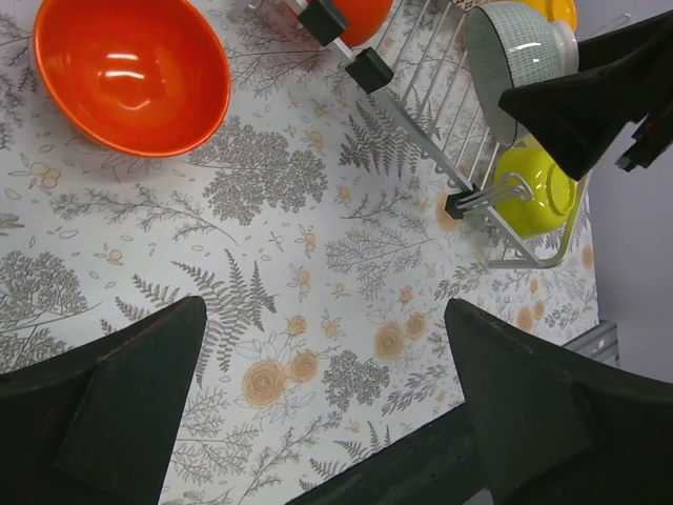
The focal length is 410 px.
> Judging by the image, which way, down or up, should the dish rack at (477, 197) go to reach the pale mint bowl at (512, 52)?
Up.
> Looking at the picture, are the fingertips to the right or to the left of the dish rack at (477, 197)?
Left.
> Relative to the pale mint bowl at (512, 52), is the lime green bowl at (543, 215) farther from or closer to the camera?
Farther.
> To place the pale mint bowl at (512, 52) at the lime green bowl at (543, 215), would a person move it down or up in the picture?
Down.
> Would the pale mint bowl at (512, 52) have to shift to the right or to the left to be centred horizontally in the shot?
Left.
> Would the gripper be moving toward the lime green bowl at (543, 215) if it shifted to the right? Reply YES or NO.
YES.
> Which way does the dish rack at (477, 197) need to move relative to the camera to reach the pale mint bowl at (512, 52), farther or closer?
Closer.
